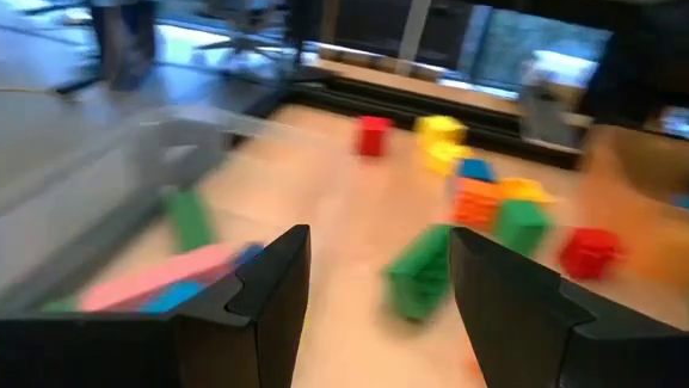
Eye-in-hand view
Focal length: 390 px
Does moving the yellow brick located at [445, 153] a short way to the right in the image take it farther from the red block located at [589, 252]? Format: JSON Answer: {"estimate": "no"}
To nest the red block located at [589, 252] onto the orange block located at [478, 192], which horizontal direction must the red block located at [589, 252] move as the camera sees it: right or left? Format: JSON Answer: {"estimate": "left"}
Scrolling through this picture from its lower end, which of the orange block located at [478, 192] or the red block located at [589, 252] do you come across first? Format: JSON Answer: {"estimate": "the red block"}
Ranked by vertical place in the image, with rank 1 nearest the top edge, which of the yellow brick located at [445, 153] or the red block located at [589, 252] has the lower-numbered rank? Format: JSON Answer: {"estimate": "the yellow brick"}
